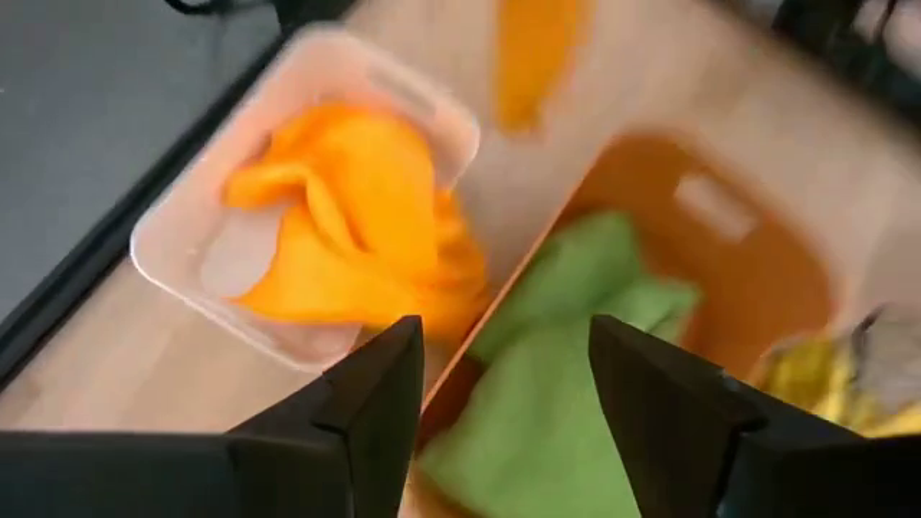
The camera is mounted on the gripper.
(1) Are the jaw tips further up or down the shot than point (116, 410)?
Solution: up
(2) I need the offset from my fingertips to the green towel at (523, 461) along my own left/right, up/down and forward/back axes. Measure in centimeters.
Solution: 2.6 to the right, 15.6 down, 13.2 forward
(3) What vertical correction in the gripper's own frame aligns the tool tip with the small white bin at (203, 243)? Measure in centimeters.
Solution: 3.2 down
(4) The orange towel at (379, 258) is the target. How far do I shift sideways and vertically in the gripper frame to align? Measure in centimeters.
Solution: 6.4 to the left, 3.9 down
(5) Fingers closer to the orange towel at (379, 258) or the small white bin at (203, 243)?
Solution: orange towel
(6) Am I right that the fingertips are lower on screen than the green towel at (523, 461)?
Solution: no
